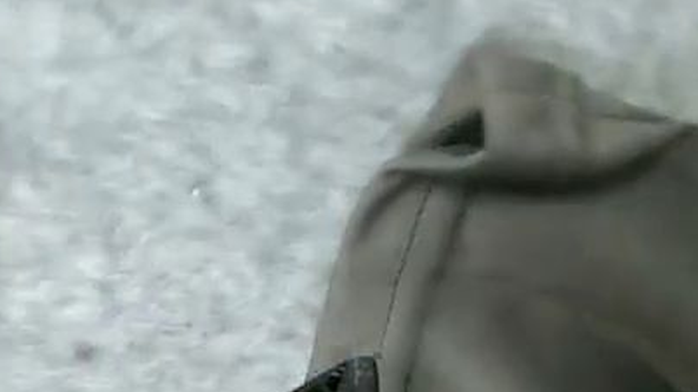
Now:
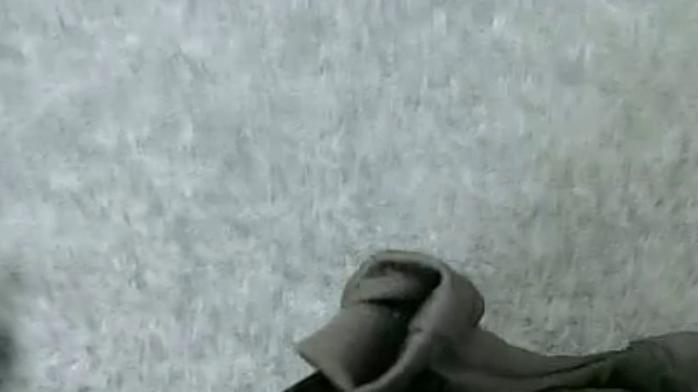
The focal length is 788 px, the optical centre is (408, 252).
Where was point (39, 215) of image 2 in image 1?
[31, 21]
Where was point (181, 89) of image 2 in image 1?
out of view
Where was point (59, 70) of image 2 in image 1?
out of view
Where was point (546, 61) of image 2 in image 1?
out of view
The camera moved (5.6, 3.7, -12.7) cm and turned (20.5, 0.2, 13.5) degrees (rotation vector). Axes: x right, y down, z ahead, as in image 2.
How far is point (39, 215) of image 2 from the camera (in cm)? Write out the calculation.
In image 1: (31, 21)
Lens distortion: small
With the camera's turn undone = (31, 21) rotated by (-20.5, -0.2, -13.5) degrees = (25, 399)
Disparity in y = 399 - 215 = 184 px
Pixels from centre = 399 - 252 = 147 px
Depth = (focal length * move down - pixels from centre * move ahead) / disparity = (788 * 3.7 - 147 * (-12.7)) / 184 = (2915.6 - (-1866.9)) / 184 = 4782.5 / 184 = 26.0 cm
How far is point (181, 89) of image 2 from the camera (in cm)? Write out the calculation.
In image 1: out of view, so can't triangulate
Depth ~ 26.6 cm
